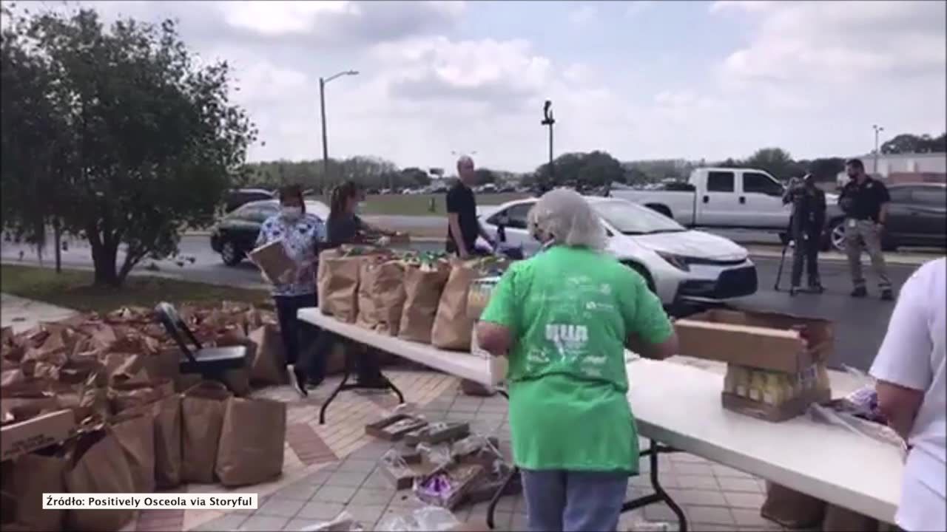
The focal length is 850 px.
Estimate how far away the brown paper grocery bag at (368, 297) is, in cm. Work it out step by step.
Endpoints: (369, 258), (366, 328)
Actual size ≈ 32.0 cm
Apparent size = sqrt((369 - 366)^2 + (328 - 258)^2) = 70 px
Distance from the camera = focal length * actual size / apparent size = 850 * 32.0 / 70 = 388.6 cm
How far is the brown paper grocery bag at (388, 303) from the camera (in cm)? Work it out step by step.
Endpoints: (391, 260), (390, 335)
Actual size ≈ 32.8 cm
Apparent size = sqrt((391 - 390)^2 + (335 - 260)^2) = 75 px
Distance from the camera = focal length * actual size / apparent size = 850 * 32.8 / 75 = 371.7 cm
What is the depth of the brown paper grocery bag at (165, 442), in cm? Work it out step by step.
Endpoints: (165, 397), (170, 488)
Actual size ≈ 36.1 cm
Apparent size = sqrt((170 - 165)^2 + (488 - 397)^2) = 91 px
Distance from the camera = focal length * actual size / apparent size = 850 * 36.1 / 91 = 337.2 cm
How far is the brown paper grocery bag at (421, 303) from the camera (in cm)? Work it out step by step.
Endpoints: (438, 262), (422, 343)
Actual size ≈ 34.2 cm
Apparent size = sqrt((438 - 422)^2 + (343 - 262)^2) = 83 px
Distance from the camera = focal length * actual size / apparent size = 850 * 34.2 / 83 = 350.2 cm
